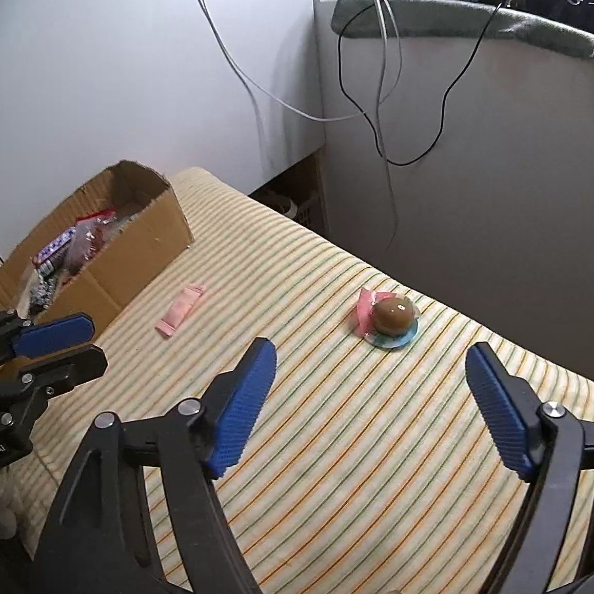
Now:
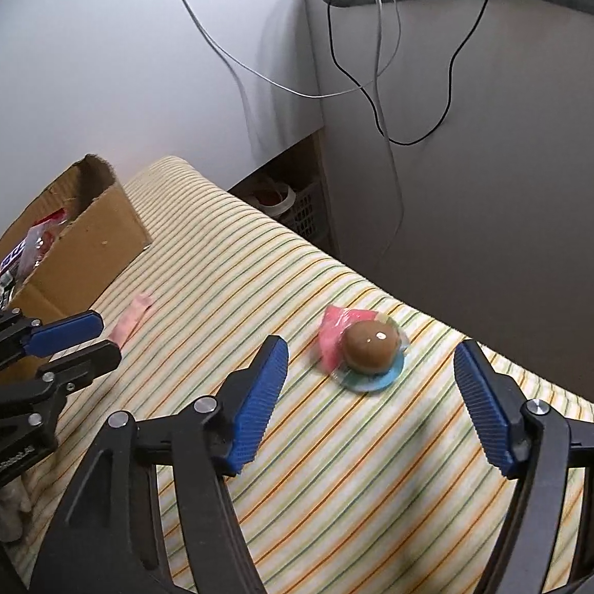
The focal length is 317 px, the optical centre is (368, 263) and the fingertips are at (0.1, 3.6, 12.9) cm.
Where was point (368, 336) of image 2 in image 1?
[391, 307]
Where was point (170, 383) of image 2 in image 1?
[227, 354]
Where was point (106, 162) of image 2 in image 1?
[150, 169]
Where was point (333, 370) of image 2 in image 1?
[366, 333]
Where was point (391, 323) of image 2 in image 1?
[407, 300]
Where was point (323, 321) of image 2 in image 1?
[359, 299]
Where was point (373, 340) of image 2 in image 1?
[395, 310]
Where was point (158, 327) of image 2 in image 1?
[213, 309]
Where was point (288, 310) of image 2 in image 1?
[326, 294]
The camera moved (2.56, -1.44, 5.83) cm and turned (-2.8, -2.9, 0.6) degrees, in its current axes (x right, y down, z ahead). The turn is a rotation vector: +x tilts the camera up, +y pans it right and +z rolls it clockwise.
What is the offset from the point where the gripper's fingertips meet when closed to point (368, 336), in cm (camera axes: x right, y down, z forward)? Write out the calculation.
Same point in image 1: (391, 307)
Lens distortion: small
Corrected for the turn = (391, 307) rotated by (2.8, 2.9, -0.6) degrees = (407, 291)
Shift in y = 291 - 336 = -45 px
Pixels from centre = 291 - 263 = 28 px
Depth = (focal length × move down - pixels from centre × move ahead) / shift = (317 × (-1.44) - 28 × 5.83) / (-45) = (-456.48 - 163.24) / (-45) = -619.72 / (-45) = 13.8 cm
Right of the camera = (x - centre x) × depth / focal length = (368 - 368) × 13.8 / 317 = 0.0 cm
Down from the camera = (y - centre y) × depth / focal length = (336 - 263) × 13.8 / 317 = 3.2 cm
Offset = (right, down, depth) - fingertips = (0.0, 3.2, 13.8) - (0.1, 3.6, 12.9) = (-0.1, -0.4, 0.9) cm
Between the fingers? maybe
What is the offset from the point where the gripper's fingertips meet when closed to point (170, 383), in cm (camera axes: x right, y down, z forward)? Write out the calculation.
Same point in image 1: (227, 354)
Lens distortion: too large to triangulate
Depth by eye ≈ 13.7 cm
Right of the camera ≈ -10.7 cm
Down from the camera ≈ 6.5 cm
Offset = (right, down, depth) - fingertips = (-10.7, 6.5, 13.7) - (0.1, 3.6, 12.9) = (-10.8, 2.9, 0.8) cm
Between the fingers? no
